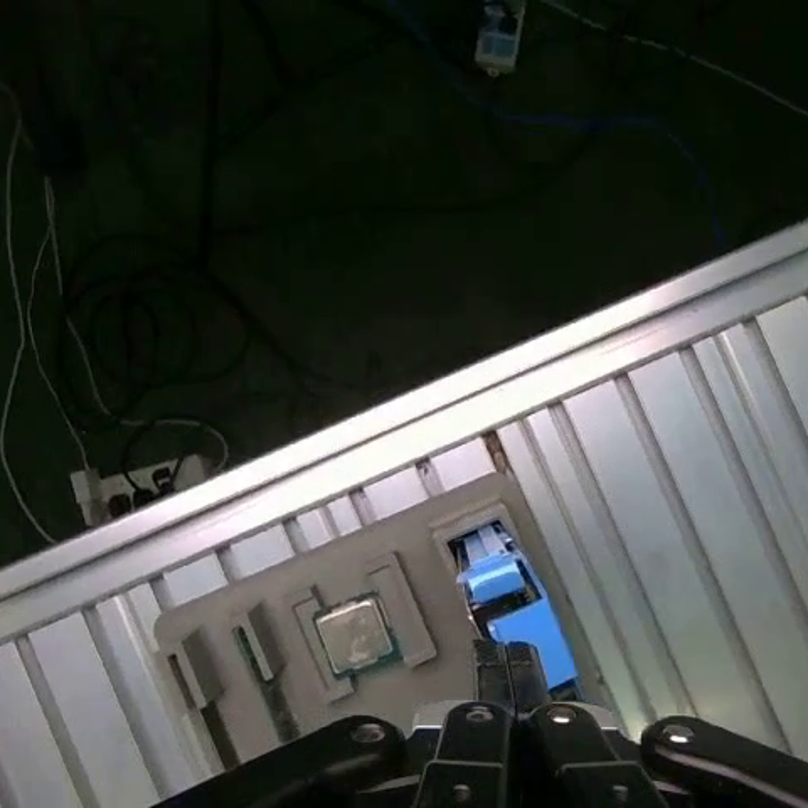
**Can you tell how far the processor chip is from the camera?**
34.3 cm

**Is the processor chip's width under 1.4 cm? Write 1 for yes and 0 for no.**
0

